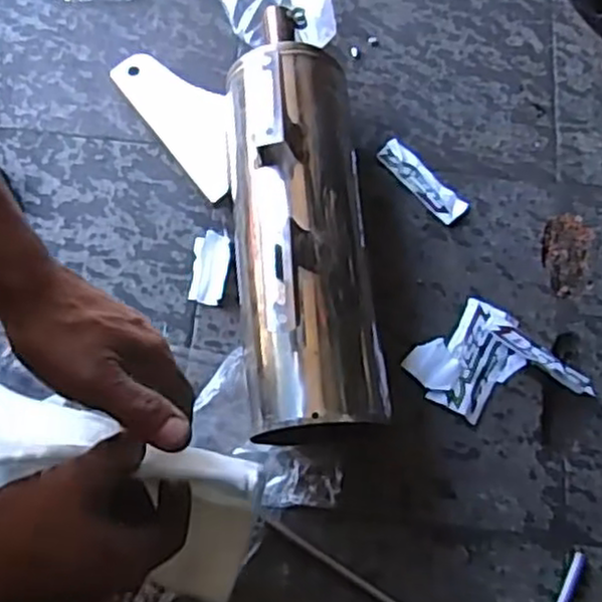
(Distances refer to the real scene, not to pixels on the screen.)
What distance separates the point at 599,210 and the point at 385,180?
0.183 meters

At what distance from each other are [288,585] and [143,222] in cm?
31.3

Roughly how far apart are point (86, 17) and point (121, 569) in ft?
1.718

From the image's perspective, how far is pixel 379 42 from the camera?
2.221 feet

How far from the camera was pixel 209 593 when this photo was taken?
0.492 m

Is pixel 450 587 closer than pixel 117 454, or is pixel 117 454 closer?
pixel 117 454

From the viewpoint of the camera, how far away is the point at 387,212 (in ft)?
2.060

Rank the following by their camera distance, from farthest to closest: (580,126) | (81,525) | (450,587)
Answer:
(580,126)
(450,587)
(81,525)

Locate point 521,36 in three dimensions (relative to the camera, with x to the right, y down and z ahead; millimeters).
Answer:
(206, -249, 680)

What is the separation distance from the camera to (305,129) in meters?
0.534

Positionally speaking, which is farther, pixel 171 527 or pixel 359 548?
pixel 359 548

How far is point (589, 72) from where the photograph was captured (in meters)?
0.665

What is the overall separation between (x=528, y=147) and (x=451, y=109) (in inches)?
2.98

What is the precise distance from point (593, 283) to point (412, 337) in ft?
0.517

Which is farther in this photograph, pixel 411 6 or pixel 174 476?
pixel 411 6

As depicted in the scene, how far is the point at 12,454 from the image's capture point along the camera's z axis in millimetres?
436

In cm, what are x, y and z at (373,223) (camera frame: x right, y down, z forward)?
(6.2, -6.8, 62.8)

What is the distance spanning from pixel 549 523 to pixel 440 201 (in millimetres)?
266

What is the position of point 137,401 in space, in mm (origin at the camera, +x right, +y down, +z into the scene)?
(-87, 53, 384)

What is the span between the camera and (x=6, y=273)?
1.234 ft

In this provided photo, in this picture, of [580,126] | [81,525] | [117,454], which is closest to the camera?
[81,525]

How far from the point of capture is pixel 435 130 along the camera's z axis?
65.0 cm

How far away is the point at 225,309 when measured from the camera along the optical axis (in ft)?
1.950
